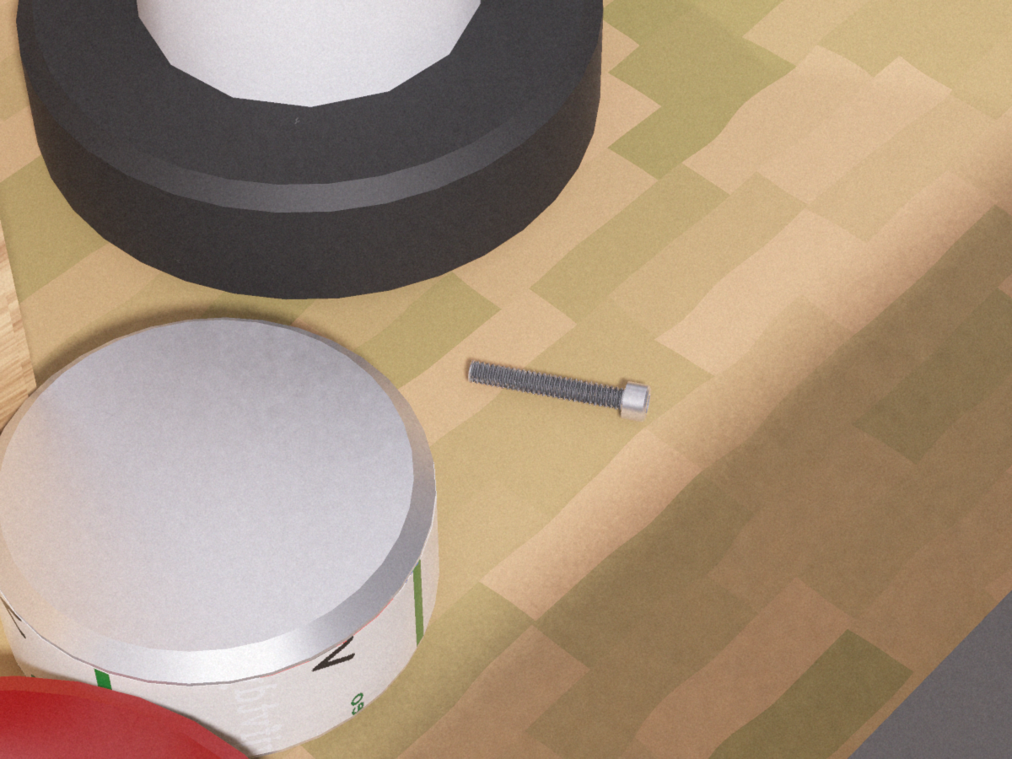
estimated 3D distance, the can at x=220, y=528 to the bolt at x=566, y=389:
9 centimeters
sensor-to-pixel x=589, y=18 distance:
58 centimeters
3D dist pixel x=739, y=524 to pixel x=368, y=413:
8 centimeters
distance between pixel x=933, y=376 and pixel x=707, y=534:
6 centimeters
range pixel x=330, y=126 to pixel x=589, y=18:
6 centimeters
the bolt at x=566, y=389 distance from lens:
55 centimeters
